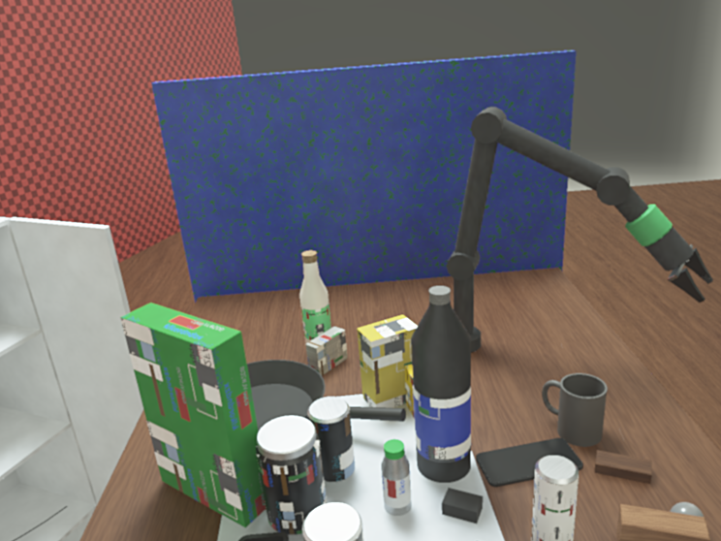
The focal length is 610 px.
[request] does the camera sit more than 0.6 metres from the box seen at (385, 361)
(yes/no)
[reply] yes
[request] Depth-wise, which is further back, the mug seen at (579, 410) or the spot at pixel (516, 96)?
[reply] spot at pixel (516, 96)
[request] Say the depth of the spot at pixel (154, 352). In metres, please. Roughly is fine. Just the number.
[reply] 0.86
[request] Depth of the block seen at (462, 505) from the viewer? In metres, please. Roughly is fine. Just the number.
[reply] 0.87
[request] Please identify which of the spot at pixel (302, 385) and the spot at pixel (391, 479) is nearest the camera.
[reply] spot at pixel (391, 479)
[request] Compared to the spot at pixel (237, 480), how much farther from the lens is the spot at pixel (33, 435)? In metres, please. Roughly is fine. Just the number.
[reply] 0.79
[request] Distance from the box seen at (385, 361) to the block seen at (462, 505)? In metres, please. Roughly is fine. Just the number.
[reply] 0.30
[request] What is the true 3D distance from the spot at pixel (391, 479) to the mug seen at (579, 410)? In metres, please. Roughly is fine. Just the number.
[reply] 0.34
